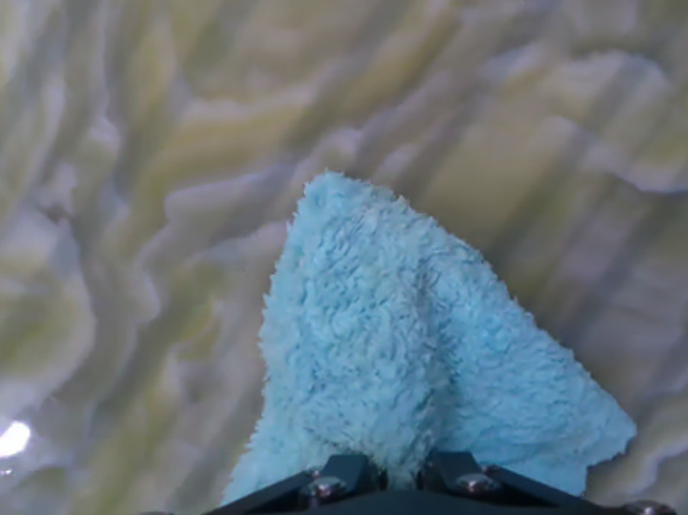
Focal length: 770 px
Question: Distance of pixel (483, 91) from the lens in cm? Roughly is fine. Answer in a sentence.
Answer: I'd say 26 centimetres.

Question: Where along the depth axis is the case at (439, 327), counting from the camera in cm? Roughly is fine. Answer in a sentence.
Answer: I can't see the case here.

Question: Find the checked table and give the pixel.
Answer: I can't find the checked table in this picture.

